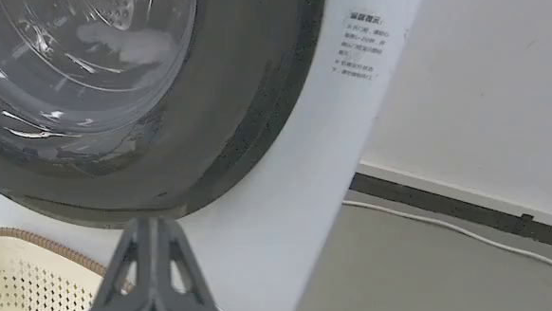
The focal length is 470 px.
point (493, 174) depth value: 101.0 centimetres
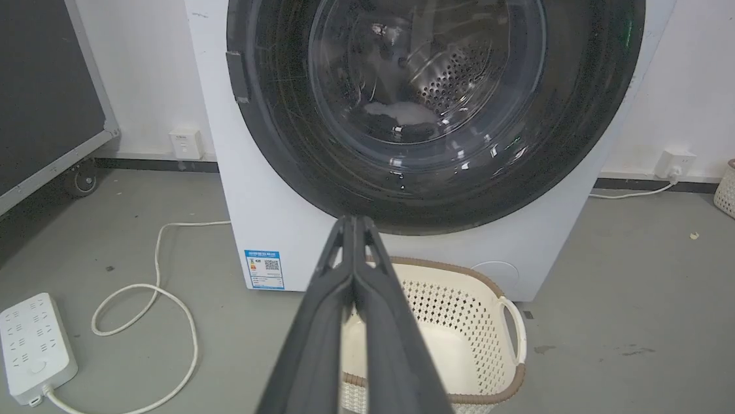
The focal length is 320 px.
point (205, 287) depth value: 71.7 centimetres
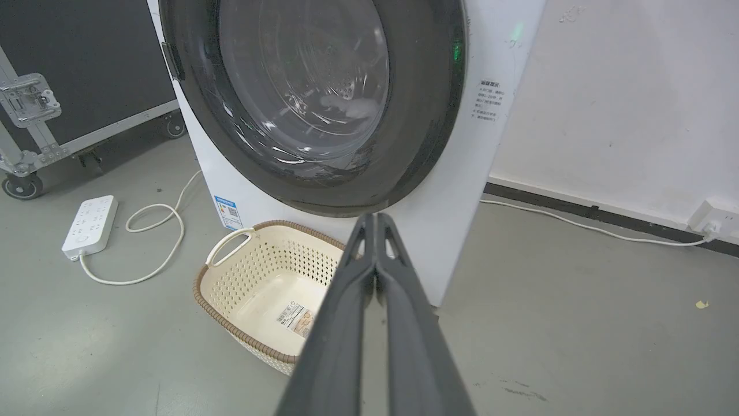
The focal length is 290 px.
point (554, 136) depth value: 81.7 centimetres
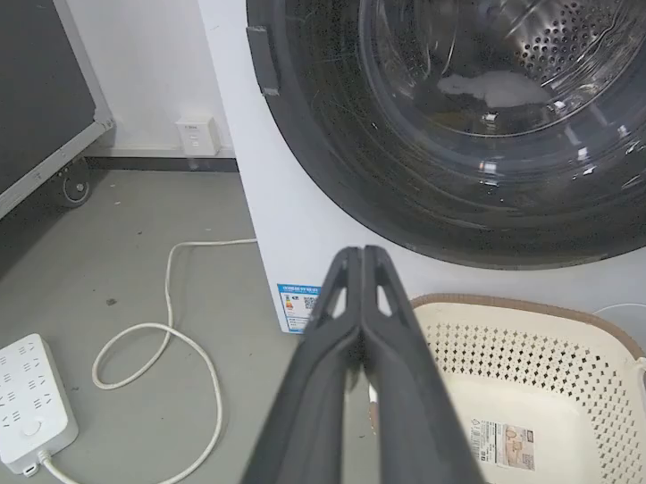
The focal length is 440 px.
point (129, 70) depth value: 112.2 centimetres
